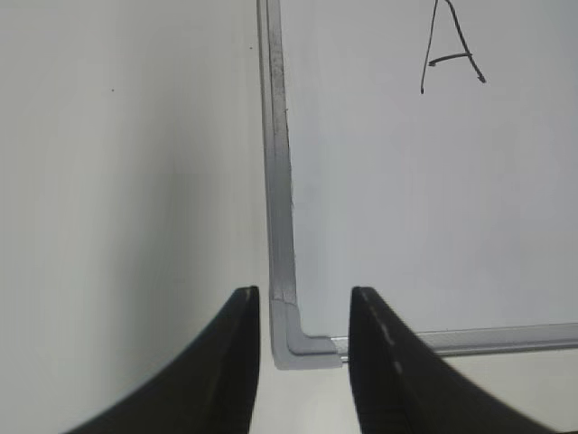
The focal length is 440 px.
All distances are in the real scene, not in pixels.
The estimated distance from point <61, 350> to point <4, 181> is 0.143 m.
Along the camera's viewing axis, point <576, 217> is 0.394 m out.
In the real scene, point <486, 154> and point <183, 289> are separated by 0.286 m, point to point.
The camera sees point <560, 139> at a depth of 0.407 m.
